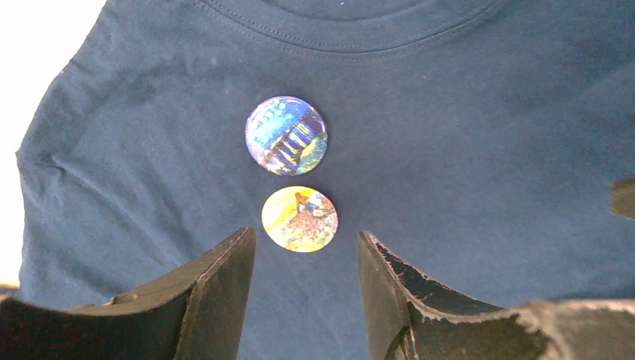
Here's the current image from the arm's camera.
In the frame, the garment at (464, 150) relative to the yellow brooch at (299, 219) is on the right.
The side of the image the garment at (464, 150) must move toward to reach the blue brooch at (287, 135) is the left.
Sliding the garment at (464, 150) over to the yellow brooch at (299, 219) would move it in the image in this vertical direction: down.
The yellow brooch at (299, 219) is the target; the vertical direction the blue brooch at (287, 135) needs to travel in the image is down.
